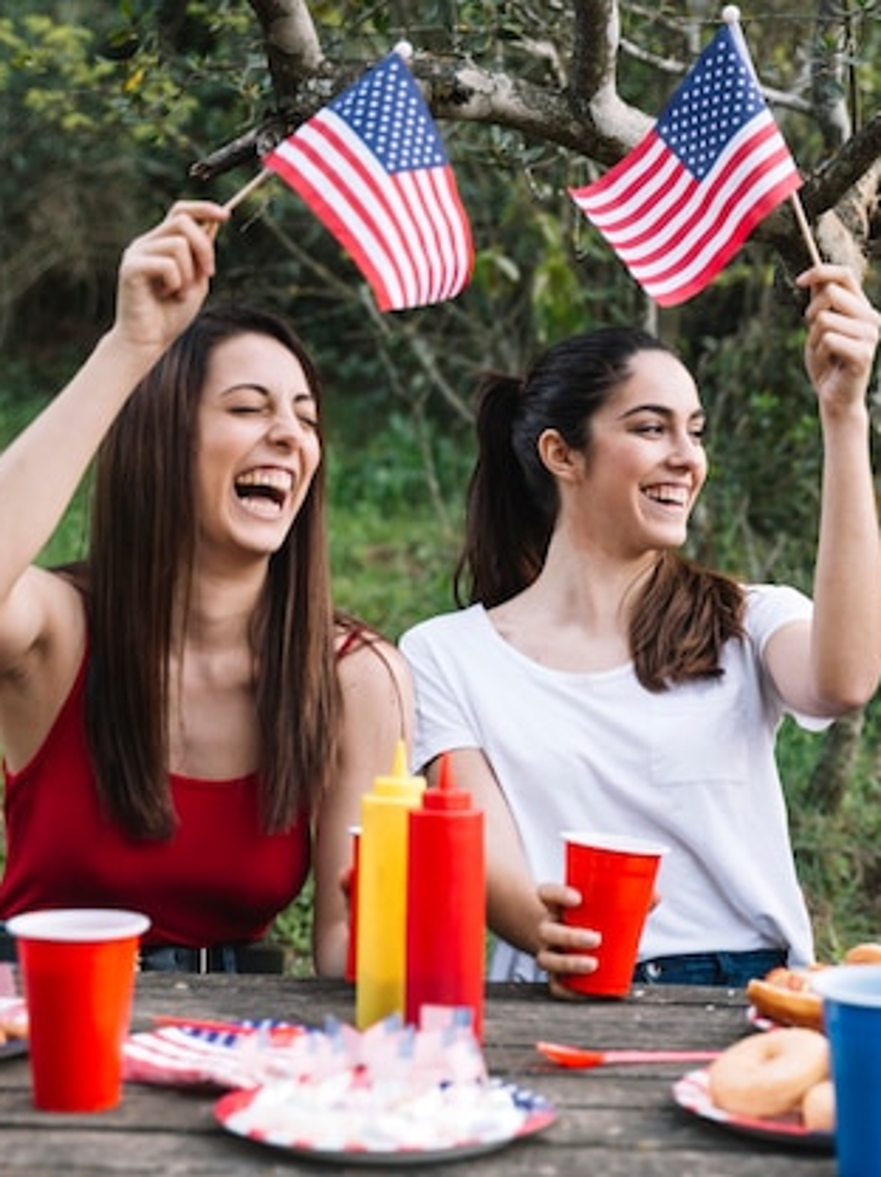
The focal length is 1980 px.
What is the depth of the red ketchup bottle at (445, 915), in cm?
190.5
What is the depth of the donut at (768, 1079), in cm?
178.7
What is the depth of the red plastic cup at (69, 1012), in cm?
174.4
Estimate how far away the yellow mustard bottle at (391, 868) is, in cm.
197.6
